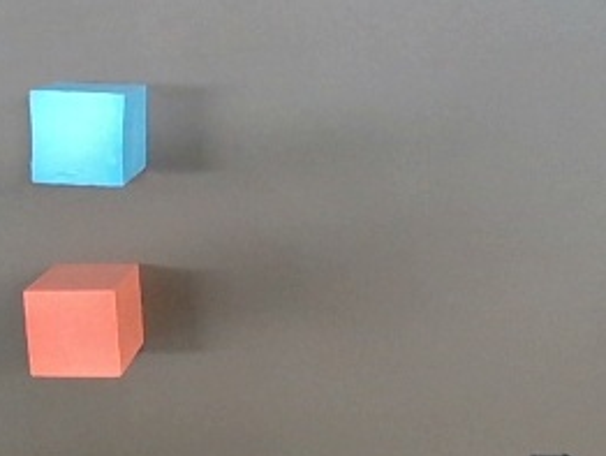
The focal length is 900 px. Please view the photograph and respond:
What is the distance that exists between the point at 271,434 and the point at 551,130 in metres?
0.30

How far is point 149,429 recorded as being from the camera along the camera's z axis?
68.2 centimetres

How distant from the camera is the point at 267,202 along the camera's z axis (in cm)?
62.8

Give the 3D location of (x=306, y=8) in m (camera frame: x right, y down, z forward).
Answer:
(0.002, -0.147, 0.589)

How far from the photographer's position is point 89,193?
25.06 inches

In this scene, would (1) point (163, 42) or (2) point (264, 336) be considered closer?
(1) point (163, 42)

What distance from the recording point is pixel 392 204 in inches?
24.44

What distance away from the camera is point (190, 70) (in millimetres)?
607

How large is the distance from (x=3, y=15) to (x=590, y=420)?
50.2 centimetres

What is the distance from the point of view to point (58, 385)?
678 mm

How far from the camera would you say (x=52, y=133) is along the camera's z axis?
1.835 feet

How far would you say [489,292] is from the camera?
632 millimetres

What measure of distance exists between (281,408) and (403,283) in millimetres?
131

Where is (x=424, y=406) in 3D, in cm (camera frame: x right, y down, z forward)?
(8.8, 12.8, 65.9)

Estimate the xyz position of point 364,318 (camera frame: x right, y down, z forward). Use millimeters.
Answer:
(44, 63, 645)

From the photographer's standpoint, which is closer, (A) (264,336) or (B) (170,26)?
(B) (170,26)

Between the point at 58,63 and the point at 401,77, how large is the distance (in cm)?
23.5

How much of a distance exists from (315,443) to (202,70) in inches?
11.18

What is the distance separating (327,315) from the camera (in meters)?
0.65

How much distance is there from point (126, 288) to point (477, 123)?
264mm
